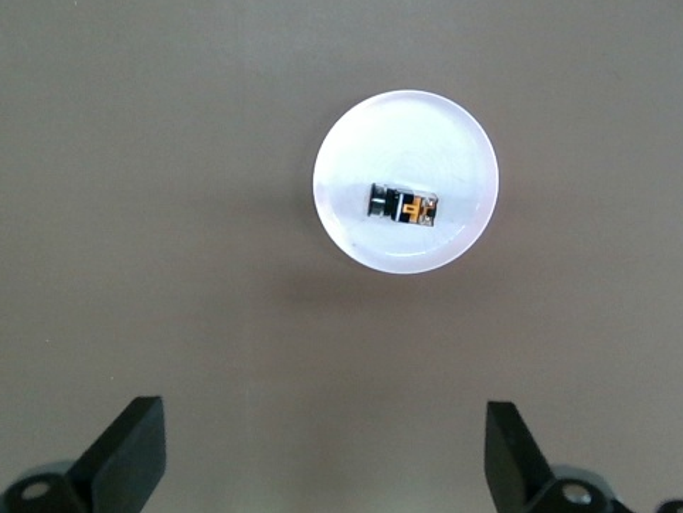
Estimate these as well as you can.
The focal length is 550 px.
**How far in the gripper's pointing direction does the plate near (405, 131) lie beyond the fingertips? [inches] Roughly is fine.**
16

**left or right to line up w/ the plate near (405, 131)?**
right

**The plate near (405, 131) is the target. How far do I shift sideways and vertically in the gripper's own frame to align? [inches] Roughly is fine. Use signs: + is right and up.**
[2, 4]

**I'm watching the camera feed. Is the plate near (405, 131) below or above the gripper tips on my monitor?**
above

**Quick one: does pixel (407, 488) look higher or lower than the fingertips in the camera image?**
lower

